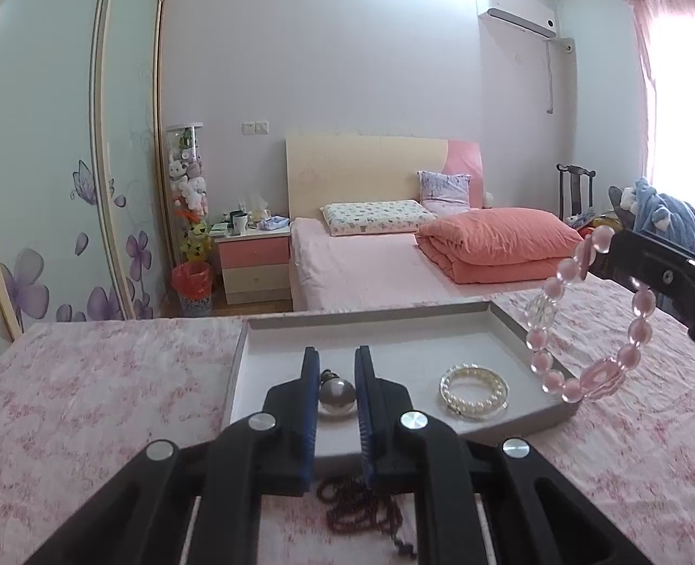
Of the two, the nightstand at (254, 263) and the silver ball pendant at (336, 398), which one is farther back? the nightstand
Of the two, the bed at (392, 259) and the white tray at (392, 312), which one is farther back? the bed
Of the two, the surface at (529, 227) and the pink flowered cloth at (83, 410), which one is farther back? the surface at (529, 227)
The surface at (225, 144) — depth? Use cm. 200.0 cm
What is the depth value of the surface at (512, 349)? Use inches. 14.5 in
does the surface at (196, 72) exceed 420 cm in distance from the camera nope
